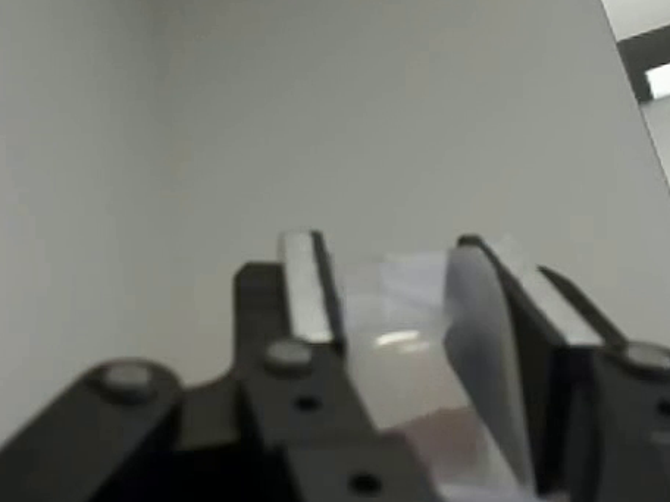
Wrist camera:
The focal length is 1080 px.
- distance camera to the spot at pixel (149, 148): 1.54 m
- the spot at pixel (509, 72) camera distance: 1.42 m
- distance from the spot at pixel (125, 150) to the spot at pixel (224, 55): 0.23 m
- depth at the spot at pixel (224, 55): 1.56 m
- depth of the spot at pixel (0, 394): 1.01 m
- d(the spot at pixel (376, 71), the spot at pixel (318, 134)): 0.12 m
